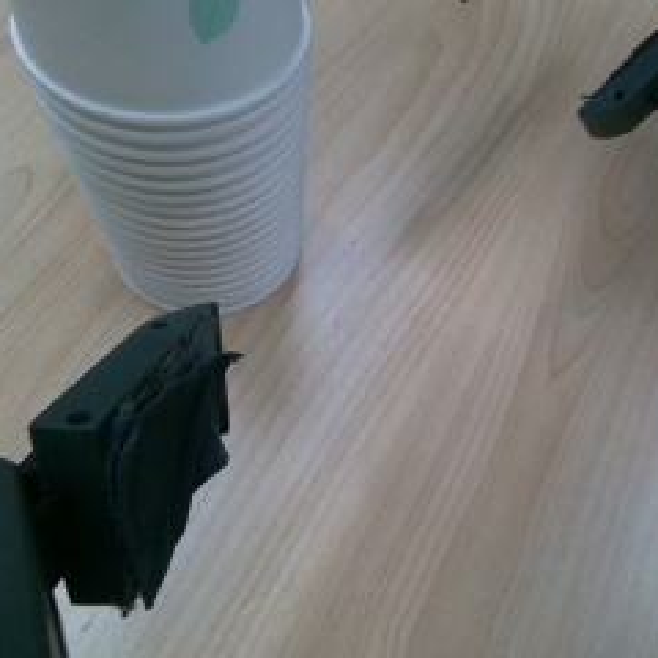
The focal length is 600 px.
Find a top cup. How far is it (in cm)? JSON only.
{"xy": [157, 64], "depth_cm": 12.8}
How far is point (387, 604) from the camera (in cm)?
18.4
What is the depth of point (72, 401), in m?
0.068
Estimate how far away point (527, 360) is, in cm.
23.1
